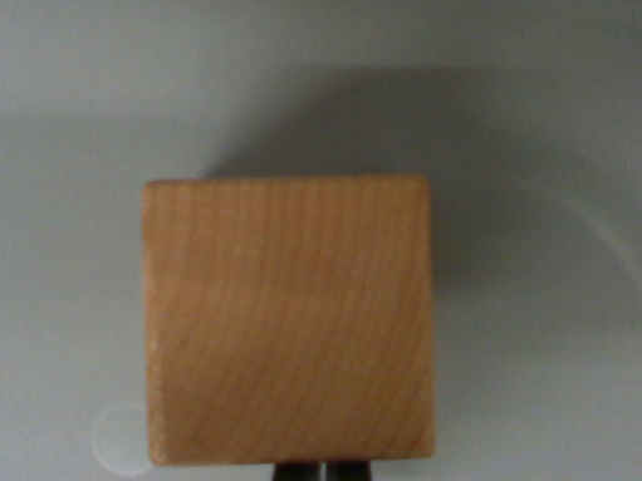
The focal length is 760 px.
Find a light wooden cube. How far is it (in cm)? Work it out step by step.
Pixel: (288, 285)
Edge pixels: (146, 323), (430, 316)
Size in pixels = sqrt((430 - 146)^2 + (323 - 316)^2) = 284 px
Real size ≈ 4.4 cm
Distance = focal length * real size / size in pixels = 760 * 4.4 / 284 = 11.8 cm
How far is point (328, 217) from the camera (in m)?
0.12
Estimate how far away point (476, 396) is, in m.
0.16
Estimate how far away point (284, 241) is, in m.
0.12
